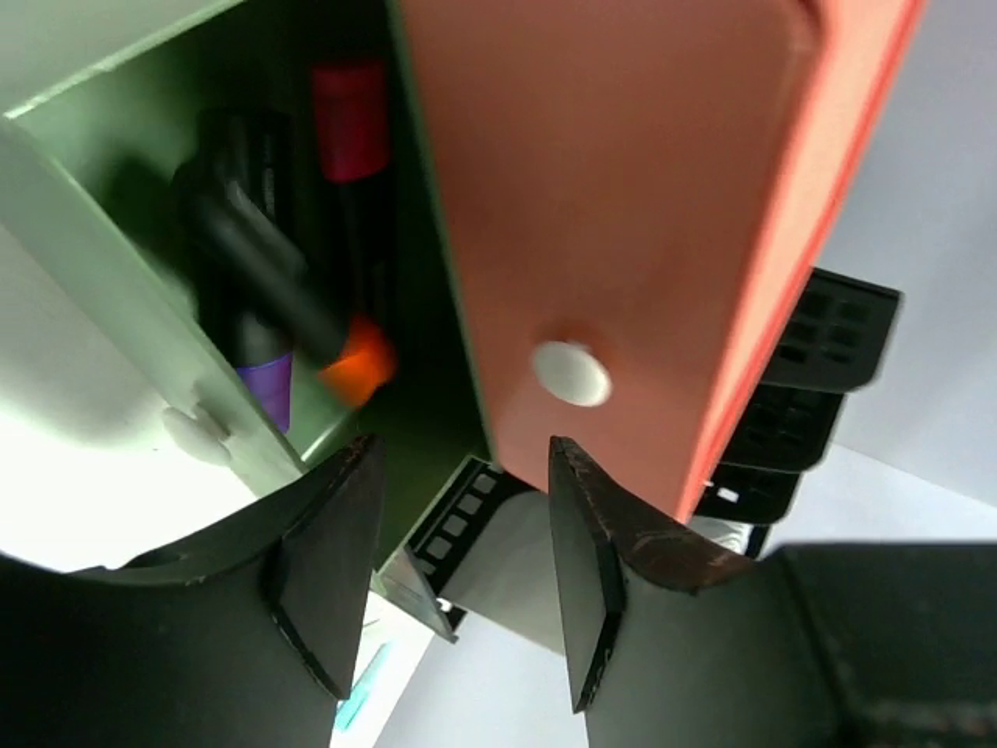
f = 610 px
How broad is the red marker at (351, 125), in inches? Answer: approx. 0.8 in
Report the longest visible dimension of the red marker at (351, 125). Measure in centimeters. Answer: approx. 8.3 cm
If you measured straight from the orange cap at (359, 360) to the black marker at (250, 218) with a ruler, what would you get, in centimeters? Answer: approx. 6.2 cm
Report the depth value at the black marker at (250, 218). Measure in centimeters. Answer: approx. 16.5 cm
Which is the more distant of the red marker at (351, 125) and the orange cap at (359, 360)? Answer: the orange cap
